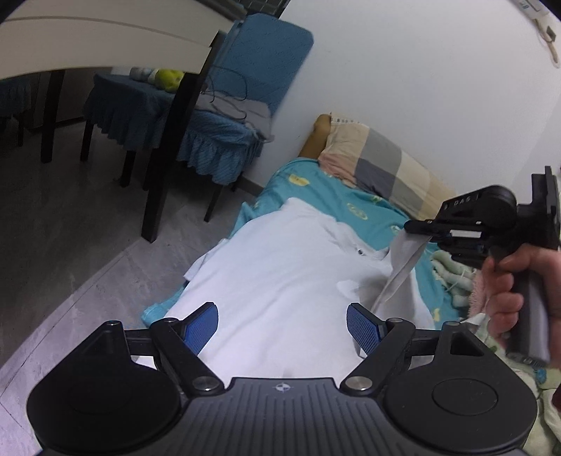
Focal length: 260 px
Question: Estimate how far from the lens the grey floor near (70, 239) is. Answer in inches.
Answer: 25.9 in.

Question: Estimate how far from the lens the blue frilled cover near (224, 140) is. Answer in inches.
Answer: 33.7 in.

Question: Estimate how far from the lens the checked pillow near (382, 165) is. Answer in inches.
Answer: 37.8 in.

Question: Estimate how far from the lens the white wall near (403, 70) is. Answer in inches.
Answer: 37.5 in.

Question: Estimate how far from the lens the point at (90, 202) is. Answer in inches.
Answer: 31.7 in.

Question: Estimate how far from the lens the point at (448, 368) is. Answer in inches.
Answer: 2.4 in.

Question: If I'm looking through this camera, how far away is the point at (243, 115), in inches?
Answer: 34.5 in.

